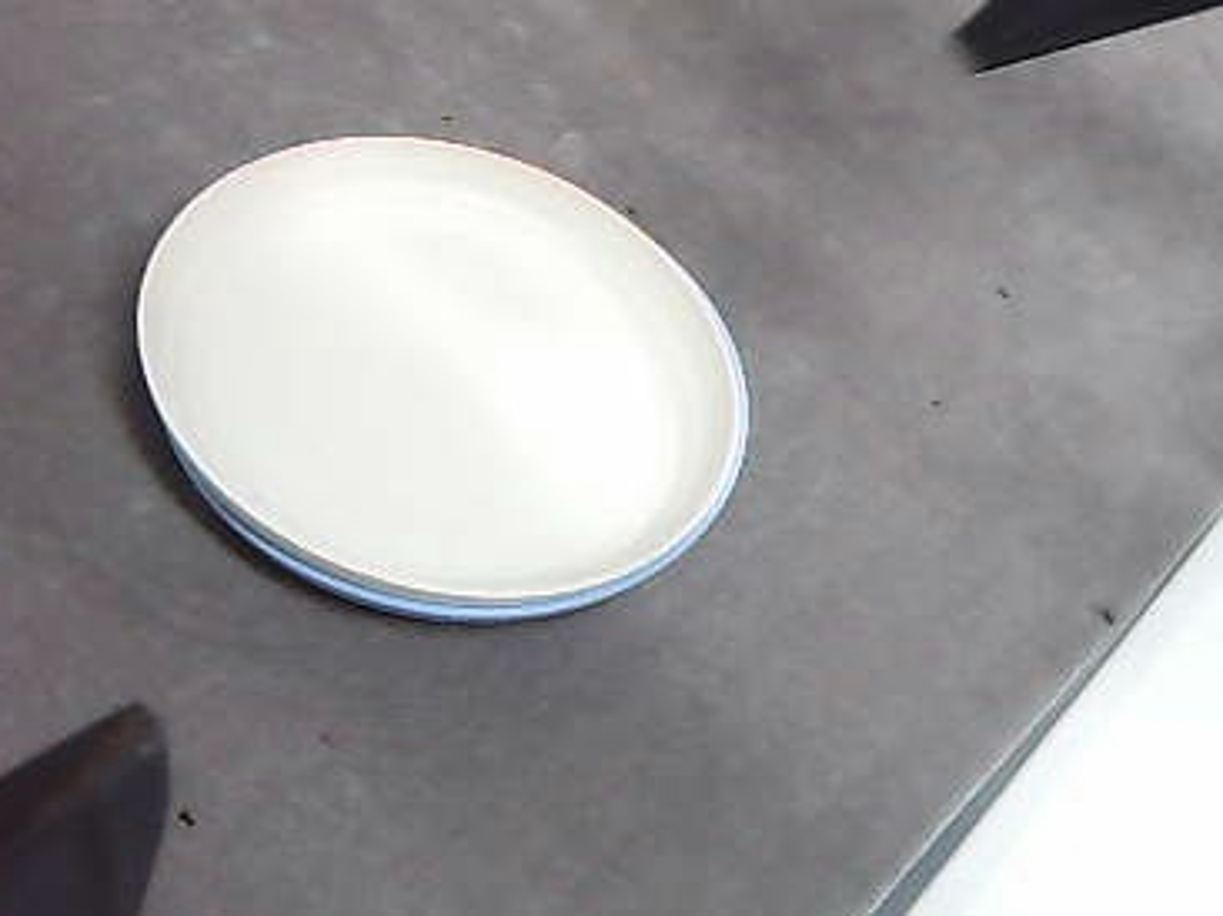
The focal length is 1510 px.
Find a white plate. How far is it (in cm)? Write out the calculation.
Position in the image: (429, 372)
Edge pixels: (139, 313), (743, 447)
Span in pixels = sqrt((743 - 139)**2 + (447 - 313)**2) = 619 px
Actual span ~ 20.7 cm
Depth = focal length * actual span / span in pixels = 1510 * 20.7 / 619 = 50.5 cm
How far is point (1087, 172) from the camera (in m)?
0.735
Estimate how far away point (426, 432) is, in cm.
51.6
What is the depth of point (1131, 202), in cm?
72.9
